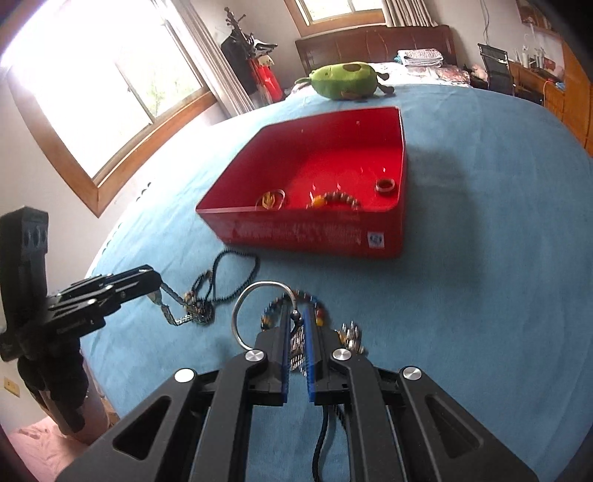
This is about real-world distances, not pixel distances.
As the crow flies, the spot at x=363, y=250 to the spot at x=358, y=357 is 6in.
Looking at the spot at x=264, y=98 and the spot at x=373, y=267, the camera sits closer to the spot at x=373, y=267.
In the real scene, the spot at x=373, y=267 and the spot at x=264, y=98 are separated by 98in, point to point.
